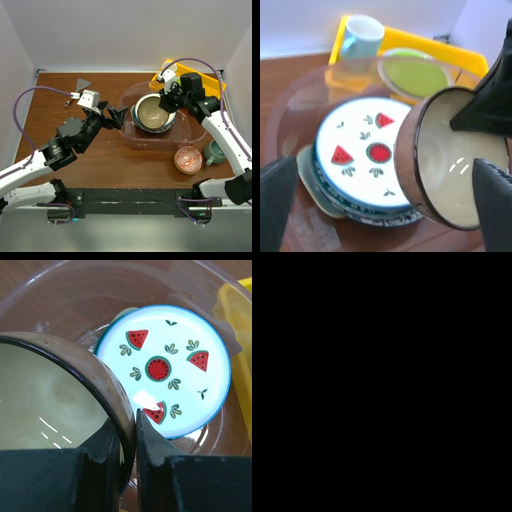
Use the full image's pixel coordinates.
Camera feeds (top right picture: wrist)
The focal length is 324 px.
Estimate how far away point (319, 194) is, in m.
0.477
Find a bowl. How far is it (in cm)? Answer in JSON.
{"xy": [450, 162], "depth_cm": 33.6}
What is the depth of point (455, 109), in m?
0.326
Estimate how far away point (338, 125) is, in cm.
52.2
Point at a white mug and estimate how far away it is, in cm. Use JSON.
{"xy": [358, 36], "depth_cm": 63.8}
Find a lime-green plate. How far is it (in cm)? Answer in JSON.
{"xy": [413, 74], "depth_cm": 68.5}
